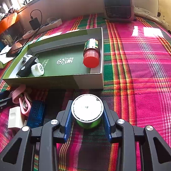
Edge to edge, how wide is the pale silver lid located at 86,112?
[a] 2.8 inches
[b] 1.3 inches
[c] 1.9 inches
[b] 1.3 inches

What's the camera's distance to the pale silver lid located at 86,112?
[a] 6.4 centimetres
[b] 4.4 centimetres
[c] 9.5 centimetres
[c] 9.5 centimetres

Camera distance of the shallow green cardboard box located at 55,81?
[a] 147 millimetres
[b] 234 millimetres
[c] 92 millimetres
[a] 147 millimetres

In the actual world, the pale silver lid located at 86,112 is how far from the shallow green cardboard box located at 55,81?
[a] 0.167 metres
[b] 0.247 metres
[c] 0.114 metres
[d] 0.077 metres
[d] 0.077 metres

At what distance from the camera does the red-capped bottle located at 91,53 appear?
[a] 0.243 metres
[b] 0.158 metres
[b] 0.158 metres

